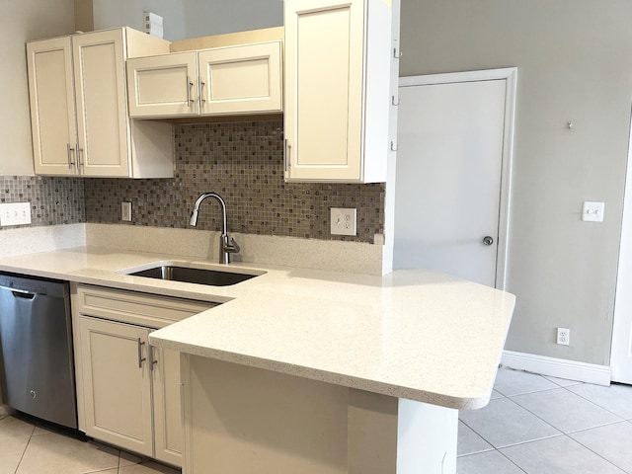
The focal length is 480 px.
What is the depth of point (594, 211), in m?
3.000
